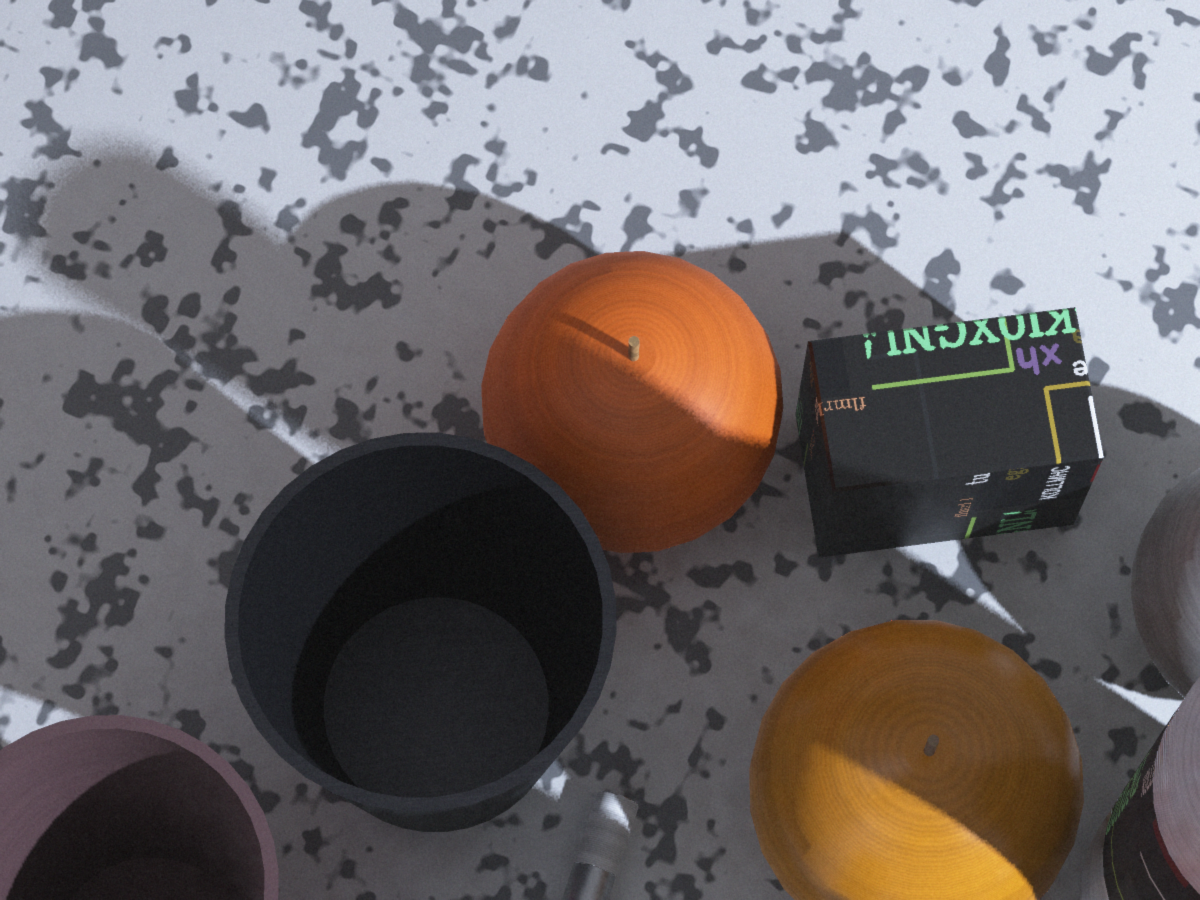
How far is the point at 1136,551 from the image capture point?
2.738ft

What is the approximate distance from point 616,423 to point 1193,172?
18.3cm

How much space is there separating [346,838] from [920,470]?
0.163 m

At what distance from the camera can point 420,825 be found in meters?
0.816

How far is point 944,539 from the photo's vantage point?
34.05 inches

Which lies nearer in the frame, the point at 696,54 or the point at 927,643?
the point at 927,643

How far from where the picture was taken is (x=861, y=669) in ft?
2.597

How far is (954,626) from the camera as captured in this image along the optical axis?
31.82 inches

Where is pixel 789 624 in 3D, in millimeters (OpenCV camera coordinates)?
(46, 42, 861)

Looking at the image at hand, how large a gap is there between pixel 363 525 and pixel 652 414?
71mm

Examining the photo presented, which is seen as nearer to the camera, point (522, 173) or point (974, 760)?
point (974, 760)

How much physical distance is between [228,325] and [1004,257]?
19.6cm

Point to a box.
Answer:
(947, 431)

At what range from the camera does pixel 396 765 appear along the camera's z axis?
0.846 metres

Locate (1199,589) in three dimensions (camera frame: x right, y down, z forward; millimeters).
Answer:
(136, 32, 804)

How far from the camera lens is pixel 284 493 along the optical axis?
783 mm

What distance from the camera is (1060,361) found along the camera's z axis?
82.3 cm

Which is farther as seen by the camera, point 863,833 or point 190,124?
point 190,124
